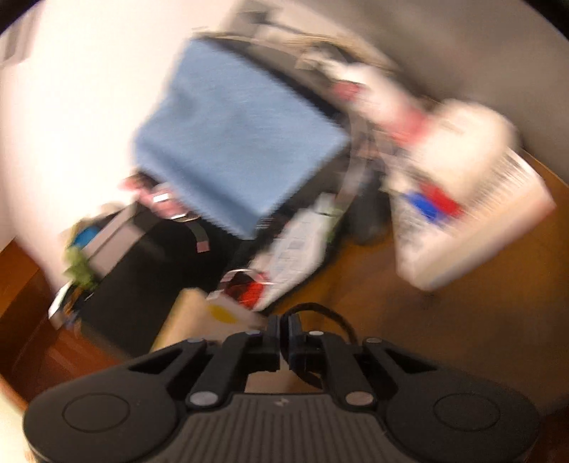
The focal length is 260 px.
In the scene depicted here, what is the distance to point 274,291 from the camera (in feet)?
1.469

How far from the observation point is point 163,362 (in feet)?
0.243

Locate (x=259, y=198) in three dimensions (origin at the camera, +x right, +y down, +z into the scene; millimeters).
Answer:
(-50, -128, 545)

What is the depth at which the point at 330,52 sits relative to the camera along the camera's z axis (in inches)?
10.92

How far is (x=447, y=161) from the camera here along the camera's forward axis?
0.136 m

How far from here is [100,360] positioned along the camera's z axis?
6.025 feet

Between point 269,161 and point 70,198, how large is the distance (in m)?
1.048

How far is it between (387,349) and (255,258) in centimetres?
62.4

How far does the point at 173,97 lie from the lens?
16.89 inches

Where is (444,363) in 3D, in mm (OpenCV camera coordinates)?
(95, 61, 127)

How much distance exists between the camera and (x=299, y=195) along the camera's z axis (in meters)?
0.630

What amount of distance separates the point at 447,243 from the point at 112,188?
103.4 cm

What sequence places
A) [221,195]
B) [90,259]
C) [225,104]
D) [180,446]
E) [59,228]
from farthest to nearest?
[59,228] > [90,259] > [221,195] > [225,104] > [180,446]

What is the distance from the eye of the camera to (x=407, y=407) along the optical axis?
51 mm

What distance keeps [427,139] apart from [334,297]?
0.206 m

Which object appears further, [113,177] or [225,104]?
[113,177]

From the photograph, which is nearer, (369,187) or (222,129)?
(369,187)

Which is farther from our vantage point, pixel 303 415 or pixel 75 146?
pixel 75 146

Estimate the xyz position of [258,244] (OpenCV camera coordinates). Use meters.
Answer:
(-0.064, -0.038, 0.666)

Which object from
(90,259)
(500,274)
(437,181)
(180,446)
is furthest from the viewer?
(90,259)

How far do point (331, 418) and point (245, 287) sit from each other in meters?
0.595

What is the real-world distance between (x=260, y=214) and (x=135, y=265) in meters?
0.424

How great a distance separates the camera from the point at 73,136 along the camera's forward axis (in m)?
0.692
